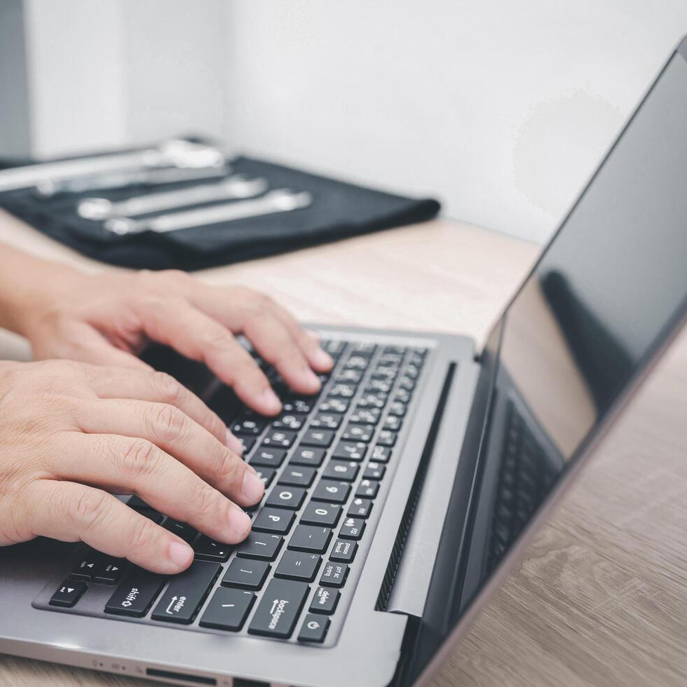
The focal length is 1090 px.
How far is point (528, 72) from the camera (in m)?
0.92
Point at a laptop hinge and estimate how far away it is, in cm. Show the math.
Position in the image: (428, 494)
Edge pixels: (397, 612), (465, 364)
Apparent span = sqrt((465 - 397)**2 + (612 - 364)**2) = 257 px
True span ~ 11.9 cm
Depth = focal length * true span / apparent span = 1090 * 11.9 / 257 = 50.5 cm
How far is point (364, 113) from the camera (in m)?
1.11
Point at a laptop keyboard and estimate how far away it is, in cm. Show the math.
Position in the image: (288, 519)
Edge pixels: (137, 621), (427, 352)
Apparent span = sqrt((427 - 137)**2 + (621 - 352)**2) = 396 px
True span ~ 17.5 cm
Depth = focal length * true span / apparent span = 1090 * 17.5 / 396 = 48.2 cm
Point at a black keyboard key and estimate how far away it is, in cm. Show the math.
Position in the image: (186, 594)
Edge pixels: (162, 619), (213, 563)
Apparent span = sqrt((213 - 162)**2 + (619 - 563)**2) = 76 px
True span ~ 3.0 cm
Depth = focal length * true span / apparent span = 1090 * 3.0 / 76 = 43.0 cm
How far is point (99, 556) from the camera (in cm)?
46.4
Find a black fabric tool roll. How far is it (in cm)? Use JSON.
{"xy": [214, 239], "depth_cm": 87.5}
